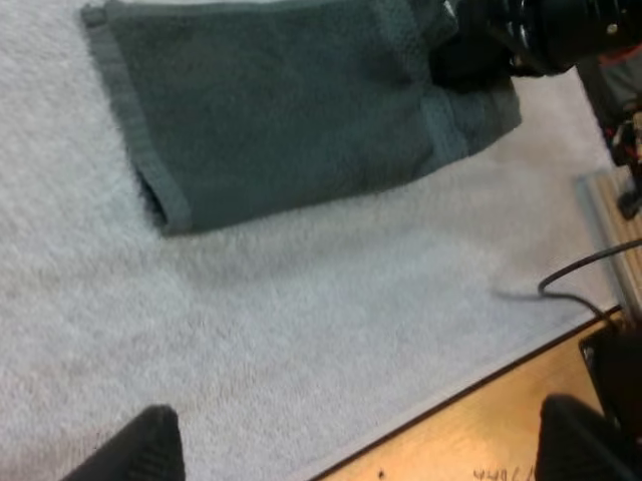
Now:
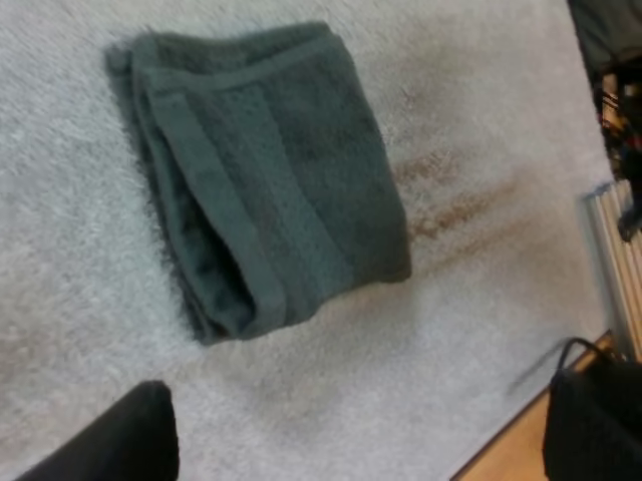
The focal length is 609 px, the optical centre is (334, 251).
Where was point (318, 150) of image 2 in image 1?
[304, 104]
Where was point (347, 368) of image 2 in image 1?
[335, 283]
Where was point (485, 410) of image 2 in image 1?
[478, 347]
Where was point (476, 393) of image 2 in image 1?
[469, 330]
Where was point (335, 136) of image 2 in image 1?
[319, 95]
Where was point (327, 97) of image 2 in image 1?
[313, 66]
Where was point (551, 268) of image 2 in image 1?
[547, 235]
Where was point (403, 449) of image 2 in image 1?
[393, 362]
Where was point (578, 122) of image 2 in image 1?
[570, 115]
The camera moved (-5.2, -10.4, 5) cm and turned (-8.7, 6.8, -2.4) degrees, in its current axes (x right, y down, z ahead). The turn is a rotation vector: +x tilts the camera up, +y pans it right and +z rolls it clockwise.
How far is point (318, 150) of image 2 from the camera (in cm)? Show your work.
Same point in image 1: (304, 104)
Lens distortion: small
Corrected for the turn = (304, 104) rotated by (8.7, -6.8, 2.4) degrees = (236, -4)
Disparity in y = -4 − 150 = -154 px
Pixels from centre = -4 − 251 = -255 px
Depth = (focal length × move down − pixels from centre × move ahead) / disparity = (609 × (-10.4) − (-255) × 5) / (-154) = (-6333.6 − (-1275)) / (-154) = -5058.6 / (-154) = 32.8 cm
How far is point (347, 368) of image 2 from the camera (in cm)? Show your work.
Same point in image 1: (335, 283)
Lens distortion: small
Corrected for the turn = (335, 283) rotated by (8.7, -6.8, 2.4) degrees = (263, 189)
Disparity in y = 189 − 368 = -179 px
Pixels from centre = 189 − 251 = -62 px
Depth = (focal length × move down − pixels from centre × move ahead) / disparity = (609 × (-10.4) − (-62) × 5) / (-179) = (-6333.6 − (-310)) / (-179) = -6023.6 / (-179) = 33.7 cm
